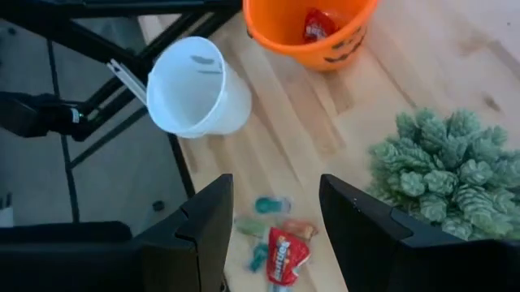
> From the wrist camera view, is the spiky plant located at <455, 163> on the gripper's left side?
no
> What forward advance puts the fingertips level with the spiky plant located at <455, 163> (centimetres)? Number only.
11.1
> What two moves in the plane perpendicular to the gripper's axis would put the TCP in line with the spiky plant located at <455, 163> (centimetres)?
15.9 right; 3.9 down
